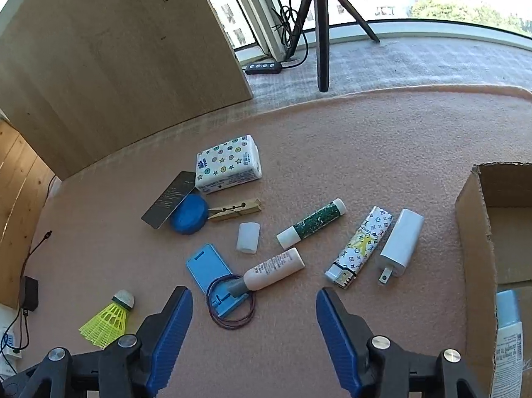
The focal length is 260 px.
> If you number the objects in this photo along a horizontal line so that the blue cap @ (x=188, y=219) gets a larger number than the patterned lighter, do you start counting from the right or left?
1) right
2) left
1)
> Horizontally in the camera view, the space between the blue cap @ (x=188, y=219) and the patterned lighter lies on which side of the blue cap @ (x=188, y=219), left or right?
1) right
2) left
1)
